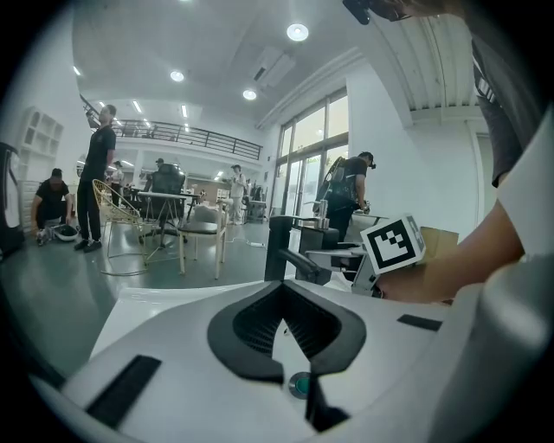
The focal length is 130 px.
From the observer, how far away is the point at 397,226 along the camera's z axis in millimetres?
131

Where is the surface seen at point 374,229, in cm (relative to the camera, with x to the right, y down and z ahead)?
(12.8, 1.4, 15.3)

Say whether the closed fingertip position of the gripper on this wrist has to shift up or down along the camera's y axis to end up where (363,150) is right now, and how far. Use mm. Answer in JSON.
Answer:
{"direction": "up", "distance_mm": 1402}

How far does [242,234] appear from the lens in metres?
2.623

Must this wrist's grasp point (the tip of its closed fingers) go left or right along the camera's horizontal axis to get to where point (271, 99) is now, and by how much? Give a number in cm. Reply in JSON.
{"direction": "left", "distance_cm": 31.6}

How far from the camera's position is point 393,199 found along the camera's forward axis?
1718 millimetres

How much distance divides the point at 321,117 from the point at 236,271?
461.7cm

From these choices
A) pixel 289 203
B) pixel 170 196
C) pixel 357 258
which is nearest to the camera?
pixel 357 258

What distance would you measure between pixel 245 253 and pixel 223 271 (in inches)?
20.14

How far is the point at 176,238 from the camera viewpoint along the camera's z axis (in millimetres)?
1623

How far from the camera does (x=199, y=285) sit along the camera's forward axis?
33.52 inches

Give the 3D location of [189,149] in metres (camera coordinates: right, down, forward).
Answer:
(-3.430, -2.677, 4.060)

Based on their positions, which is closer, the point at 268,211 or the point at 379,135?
the point at 379,135

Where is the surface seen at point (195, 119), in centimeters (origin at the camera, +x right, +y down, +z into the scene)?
(-351.8, -418.0, 413.2)

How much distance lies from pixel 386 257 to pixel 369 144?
112.78 inches

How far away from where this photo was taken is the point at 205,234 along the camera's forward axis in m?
0.916

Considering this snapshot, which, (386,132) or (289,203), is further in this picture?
(289,203)

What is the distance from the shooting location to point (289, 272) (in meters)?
1.321

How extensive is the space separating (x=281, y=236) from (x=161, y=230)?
1.918m

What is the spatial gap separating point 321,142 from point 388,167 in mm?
2078

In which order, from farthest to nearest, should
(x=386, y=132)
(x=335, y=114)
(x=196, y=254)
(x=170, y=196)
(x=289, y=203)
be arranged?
1. (x=289, y=203)
2. (x=335, y=114)
3. (x=386, y=132)
4. (x=196, y=254)
5. (x=170, y=196)

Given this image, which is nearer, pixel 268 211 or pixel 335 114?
pixel 335 114

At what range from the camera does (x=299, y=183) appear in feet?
13.366

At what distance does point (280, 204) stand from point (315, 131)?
2840mm

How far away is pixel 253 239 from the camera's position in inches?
93.58

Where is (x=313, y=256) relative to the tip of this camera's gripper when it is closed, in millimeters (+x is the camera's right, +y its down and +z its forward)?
(57, 17, 127)

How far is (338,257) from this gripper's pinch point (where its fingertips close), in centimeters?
13.3
